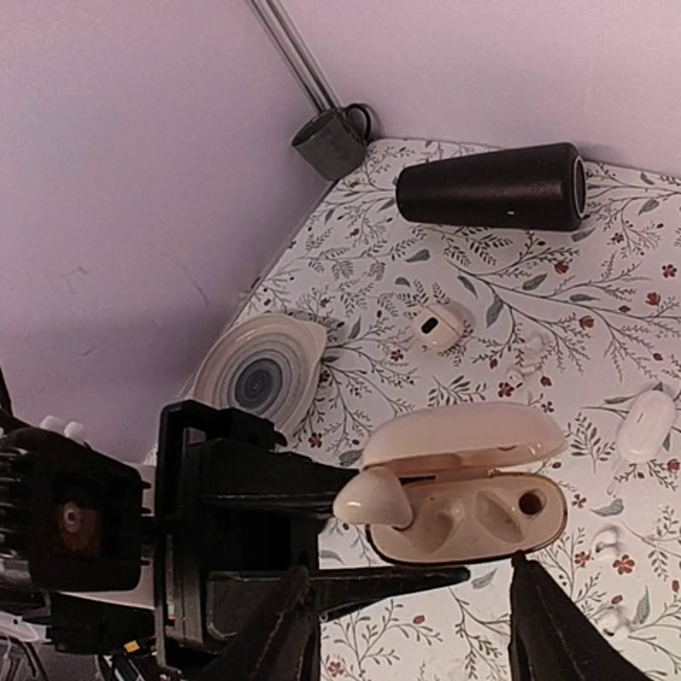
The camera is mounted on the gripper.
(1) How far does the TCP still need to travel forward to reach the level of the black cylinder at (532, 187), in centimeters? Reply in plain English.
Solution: The black cylinder at (532, 187) lies ahead of the gripper tips, along the gripper axis, by 42.3 cm.
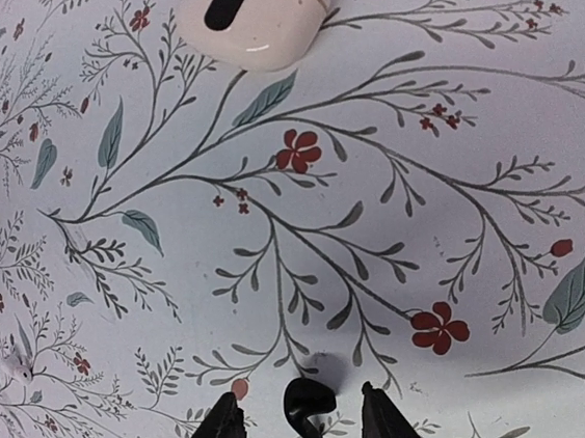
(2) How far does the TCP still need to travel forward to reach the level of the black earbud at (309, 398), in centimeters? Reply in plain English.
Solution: The black earbud at (309, 398) lies ahead of the gripper tips, along the gripper axis, by 1.7 cm.
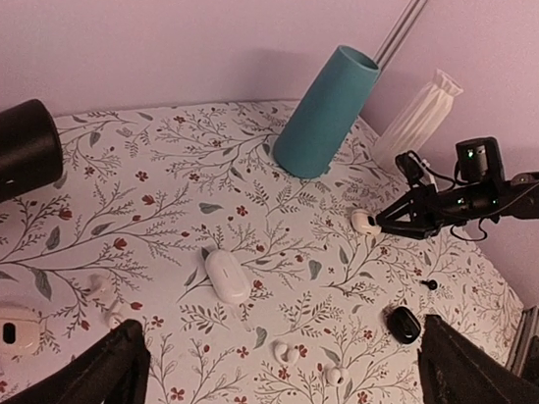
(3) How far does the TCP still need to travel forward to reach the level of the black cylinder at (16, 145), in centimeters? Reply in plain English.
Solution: The black cylinder at (16, 145) lies ahead of the gripper tips, along the gripper axis, by 18.3 cm.
